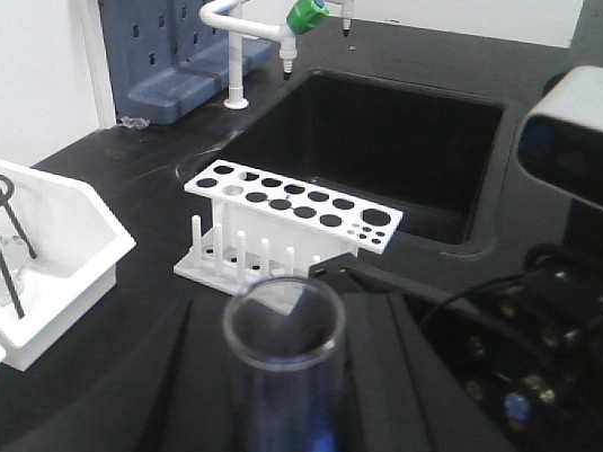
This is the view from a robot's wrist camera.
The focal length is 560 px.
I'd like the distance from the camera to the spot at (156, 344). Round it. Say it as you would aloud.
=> Ten centimetres.
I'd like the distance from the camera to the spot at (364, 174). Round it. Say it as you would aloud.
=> One hundred twelve centimetres.
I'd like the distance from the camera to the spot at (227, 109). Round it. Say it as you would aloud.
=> Ninety-nine centimetres.
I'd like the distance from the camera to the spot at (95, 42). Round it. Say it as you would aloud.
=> Eighty-three centimetres.
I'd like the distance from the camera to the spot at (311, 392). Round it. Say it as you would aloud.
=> Nine centimetres.
